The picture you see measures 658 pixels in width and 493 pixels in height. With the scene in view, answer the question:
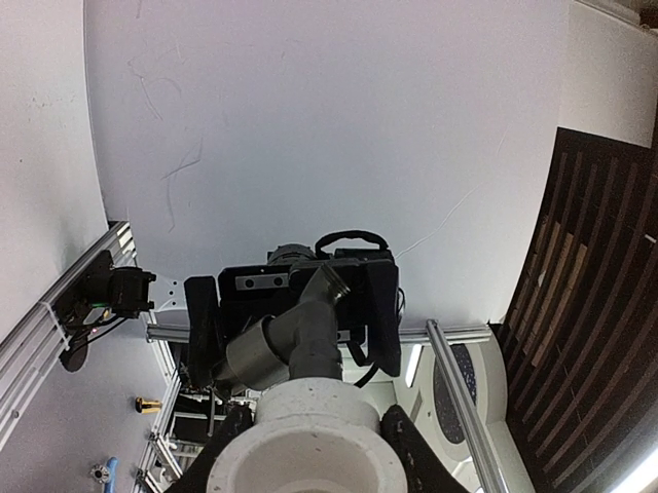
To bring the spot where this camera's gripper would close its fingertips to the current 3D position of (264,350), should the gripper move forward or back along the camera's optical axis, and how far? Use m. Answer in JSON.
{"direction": "forward", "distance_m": 0.064}

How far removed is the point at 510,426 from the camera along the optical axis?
2.262 meters

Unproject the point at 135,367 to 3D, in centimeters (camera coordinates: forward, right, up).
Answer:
(73.3, -44.9, -30.8)

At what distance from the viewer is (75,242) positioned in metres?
0.539

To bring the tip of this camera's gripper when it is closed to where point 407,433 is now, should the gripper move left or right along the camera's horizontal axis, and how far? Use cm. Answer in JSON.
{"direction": "right", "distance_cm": 2.1}

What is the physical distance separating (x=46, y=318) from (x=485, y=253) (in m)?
0.881

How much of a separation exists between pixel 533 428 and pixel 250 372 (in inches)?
108.01

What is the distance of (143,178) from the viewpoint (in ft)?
2.139

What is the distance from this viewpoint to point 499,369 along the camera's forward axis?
8.048ft

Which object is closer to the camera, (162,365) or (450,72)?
(450,72)

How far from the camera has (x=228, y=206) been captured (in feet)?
2.259

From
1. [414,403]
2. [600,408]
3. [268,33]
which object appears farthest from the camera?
[414,403]

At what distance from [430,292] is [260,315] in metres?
0.635

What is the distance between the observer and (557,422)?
5.628ft

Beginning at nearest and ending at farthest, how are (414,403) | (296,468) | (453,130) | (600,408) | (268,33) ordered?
(296,468), (268,33), (453,130), (600,408), (414,403)

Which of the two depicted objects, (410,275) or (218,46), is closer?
(218,46)

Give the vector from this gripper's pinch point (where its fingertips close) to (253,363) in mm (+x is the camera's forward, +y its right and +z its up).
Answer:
(66, -32, -7)

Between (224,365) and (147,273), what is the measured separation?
0.433 m

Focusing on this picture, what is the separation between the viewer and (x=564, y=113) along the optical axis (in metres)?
1.048

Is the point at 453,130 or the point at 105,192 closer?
the point at 453,130

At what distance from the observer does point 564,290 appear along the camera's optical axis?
6.027 ft

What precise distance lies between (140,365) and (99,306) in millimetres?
289

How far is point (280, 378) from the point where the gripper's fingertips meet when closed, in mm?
69

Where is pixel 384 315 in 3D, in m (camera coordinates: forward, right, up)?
(0.185, 0.035, -0.041)

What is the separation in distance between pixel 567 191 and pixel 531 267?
2.201ft

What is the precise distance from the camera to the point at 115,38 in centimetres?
51.4

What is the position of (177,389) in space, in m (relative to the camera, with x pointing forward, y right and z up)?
(0.993, -0.458, -0.479)
